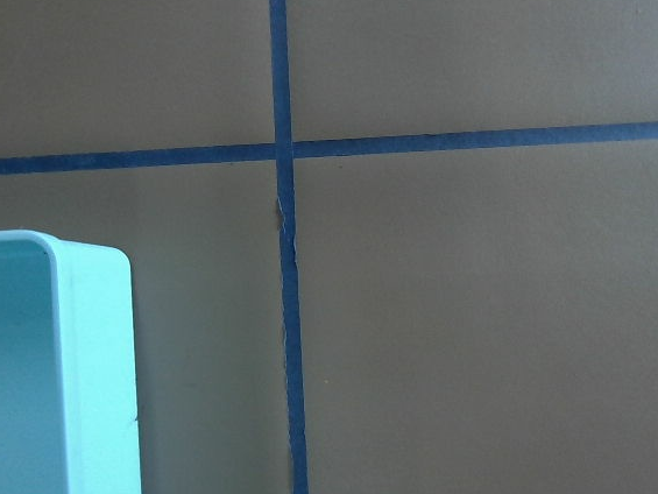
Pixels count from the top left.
Is it more than 500 mm from the camera to point (163, 447)?
nope
How far is point (134, 258) from me, looking through this camera, in millimetres? Just the number.
328
Guess how far point (192, 34) is from the lens. Measure in millimetres. Just the number.
325
Does point (333, 142) sit beyond the 600 mm mark from the camera?
nope
Camera-to-point (391, 416) range, in millimetres? Just the number.
328
